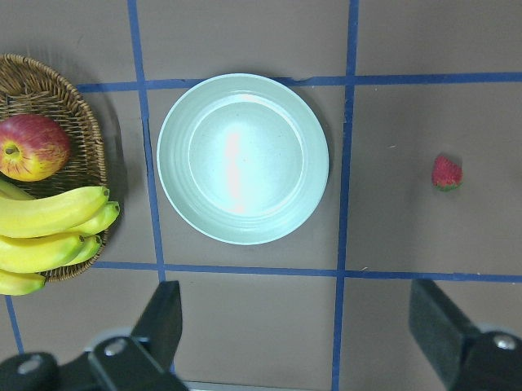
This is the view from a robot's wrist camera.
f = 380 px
The off-center distance of the red strawberry from the gripper centerline is 18 cm to the right.
The off-center distance of the plate @ (241,156) from the gripper centerline is 5 cm to the left.
Aiming the end effector at the plate @ (241,156) requires, in the camera image, a move up.
The forward offset of the red strawberry from the gripper's fingertips along the approach axis is 26 cm.
